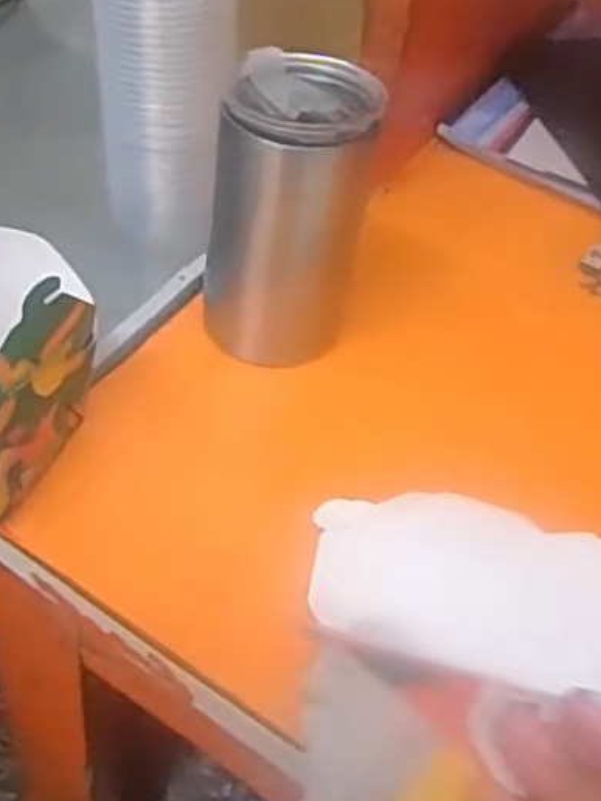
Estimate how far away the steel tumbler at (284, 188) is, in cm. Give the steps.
Edge pixels: (315, 53), (250, 365)
Actual span ≈ 18.4 cm
Apparent span = √((315 - 250)² + (365 - 53)²) = 319 px
Focal length ≈ 940 px
Depth = focal length · actual span / apparent span = 940 · 18.4 / 319 = 54.2 cm
